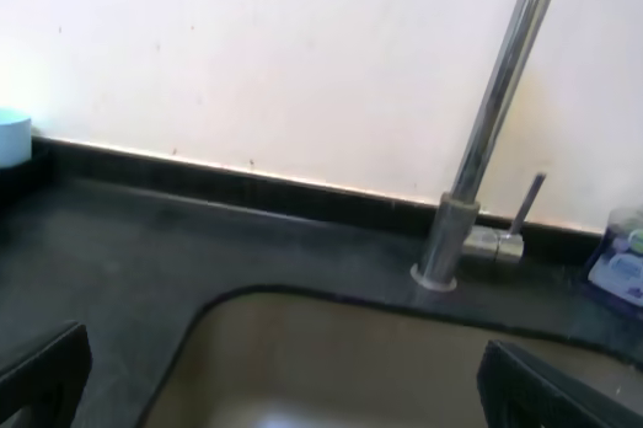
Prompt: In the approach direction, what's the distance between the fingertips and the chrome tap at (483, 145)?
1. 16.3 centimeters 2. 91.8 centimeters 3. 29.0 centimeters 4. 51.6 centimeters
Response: 3

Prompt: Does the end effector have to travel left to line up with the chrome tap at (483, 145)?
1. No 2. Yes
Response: 1

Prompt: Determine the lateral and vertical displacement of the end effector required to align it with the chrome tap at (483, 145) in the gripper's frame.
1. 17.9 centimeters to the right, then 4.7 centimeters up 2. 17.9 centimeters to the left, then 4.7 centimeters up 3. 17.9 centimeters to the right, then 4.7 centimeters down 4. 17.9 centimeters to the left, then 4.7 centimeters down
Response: 3

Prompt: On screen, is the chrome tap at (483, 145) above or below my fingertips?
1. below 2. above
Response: 2

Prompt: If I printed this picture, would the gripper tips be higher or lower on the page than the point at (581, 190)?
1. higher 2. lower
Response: 2

